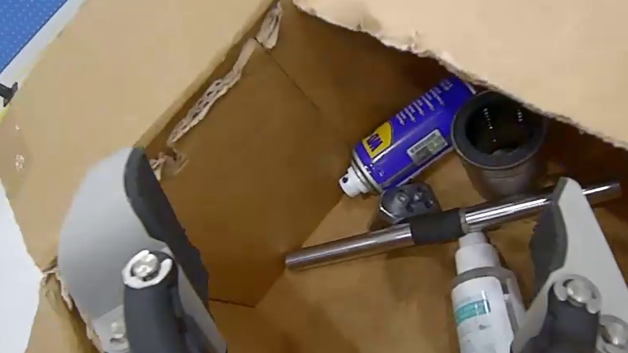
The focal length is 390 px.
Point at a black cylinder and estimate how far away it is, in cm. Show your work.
Position in the image: (501, 138)
Opposite edges: (451, 129), (542, 168)
Size in the image = √((542 - 451)² + (168 - 129)²) = 99 px
Actual size ≈ 5.5 cm
Depth = focal length × actual size / size in the image = 390 × 5.5 / 99 = 21.7 cm
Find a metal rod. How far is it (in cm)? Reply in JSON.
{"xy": [373, 245], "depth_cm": 26.7}
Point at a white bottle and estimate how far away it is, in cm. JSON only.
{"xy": [480, 309], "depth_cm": 20.0}
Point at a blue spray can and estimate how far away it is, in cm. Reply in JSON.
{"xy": [403, 138], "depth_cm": 26.4}
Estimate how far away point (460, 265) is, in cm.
22.7
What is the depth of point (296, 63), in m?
0.222
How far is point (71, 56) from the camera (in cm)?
22.8
